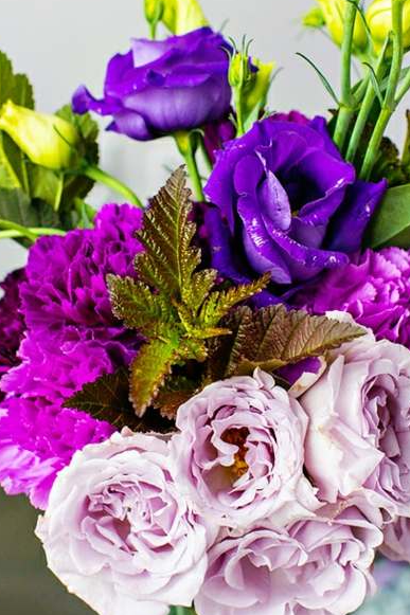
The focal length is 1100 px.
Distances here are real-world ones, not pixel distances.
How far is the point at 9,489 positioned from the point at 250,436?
11 cm

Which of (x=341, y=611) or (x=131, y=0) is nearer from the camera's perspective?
(x=341, y=611)

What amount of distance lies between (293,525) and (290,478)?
1.2 inches

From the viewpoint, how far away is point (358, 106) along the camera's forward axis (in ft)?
1.44

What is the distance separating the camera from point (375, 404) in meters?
0.39

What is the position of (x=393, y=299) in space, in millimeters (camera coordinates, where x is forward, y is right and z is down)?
(404, 69, -3)

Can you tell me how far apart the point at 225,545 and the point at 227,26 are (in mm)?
512

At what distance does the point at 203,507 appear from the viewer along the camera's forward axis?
0.38m

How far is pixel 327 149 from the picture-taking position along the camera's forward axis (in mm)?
403

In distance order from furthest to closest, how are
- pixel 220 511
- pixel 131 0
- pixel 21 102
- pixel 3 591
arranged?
pixel 131 0
pixel 3 591
pixel 21 102
pixel 220 511

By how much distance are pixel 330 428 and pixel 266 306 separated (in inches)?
2.0

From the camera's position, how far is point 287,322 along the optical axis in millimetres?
397

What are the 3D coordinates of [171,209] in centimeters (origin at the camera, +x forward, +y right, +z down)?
(41, -1, -4)

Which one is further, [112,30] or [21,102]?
[112,30]

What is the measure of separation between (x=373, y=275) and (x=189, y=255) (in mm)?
71

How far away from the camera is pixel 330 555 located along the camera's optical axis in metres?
0.40

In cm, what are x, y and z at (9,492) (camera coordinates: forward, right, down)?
(44, -8, 7)

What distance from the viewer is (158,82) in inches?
16.6

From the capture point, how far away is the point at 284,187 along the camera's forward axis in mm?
404

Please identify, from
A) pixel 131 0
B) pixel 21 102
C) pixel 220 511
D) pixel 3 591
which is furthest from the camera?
pixel 131 0

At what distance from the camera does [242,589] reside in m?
0.41
